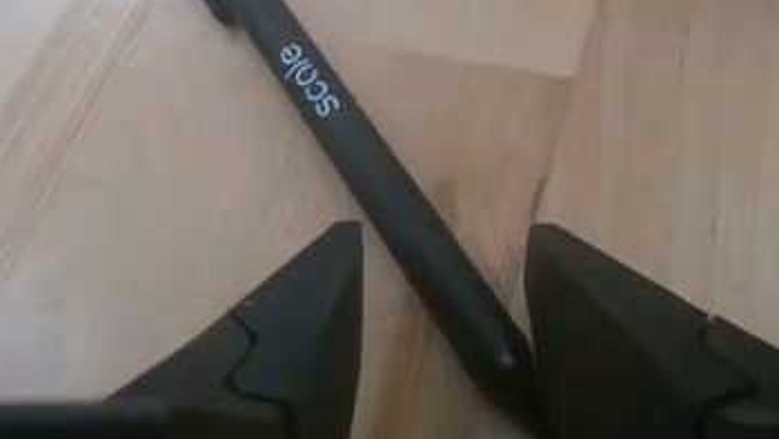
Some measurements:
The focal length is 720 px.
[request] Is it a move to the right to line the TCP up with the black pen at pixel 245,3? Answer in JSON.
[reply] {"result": false}
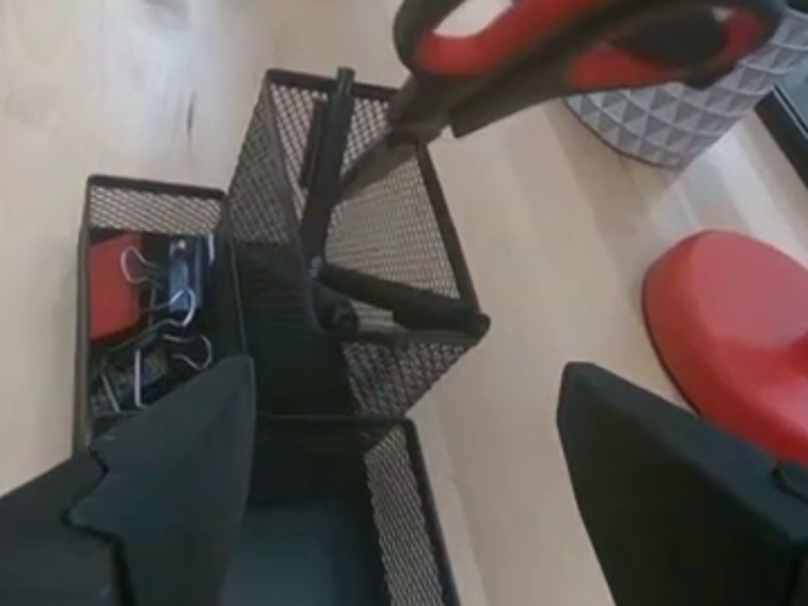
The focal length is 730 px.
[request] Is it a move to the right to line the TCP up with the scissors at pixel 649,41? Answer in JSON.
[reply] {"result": true}
